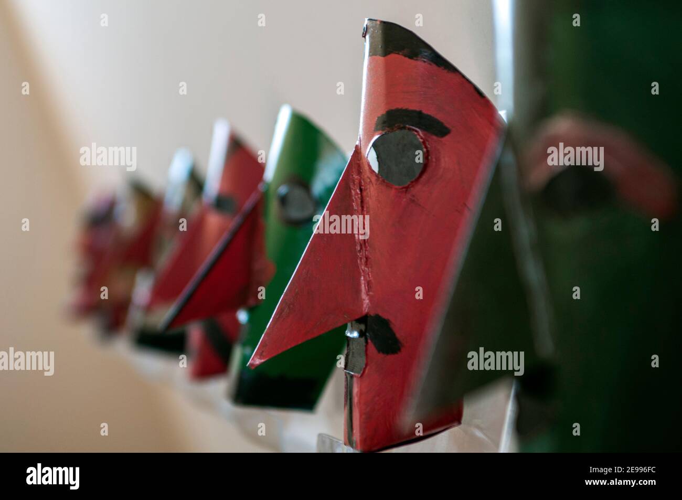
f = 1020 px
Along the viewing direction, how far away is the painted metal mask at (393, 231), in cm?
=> It's about 47 centimetres away.
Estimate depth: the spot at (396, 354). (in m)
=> The camera is 0.47 metres from the spot at (396, 354).
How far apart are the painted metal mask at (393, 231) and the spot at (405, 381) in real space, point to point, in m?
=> Just about 0.07 metres.
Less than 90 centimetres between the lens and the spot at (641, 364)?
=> yes
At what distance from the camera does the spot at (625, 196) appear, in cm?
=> 43 centimetres, roughly.
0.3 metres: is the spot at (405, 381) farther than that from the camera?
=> yes
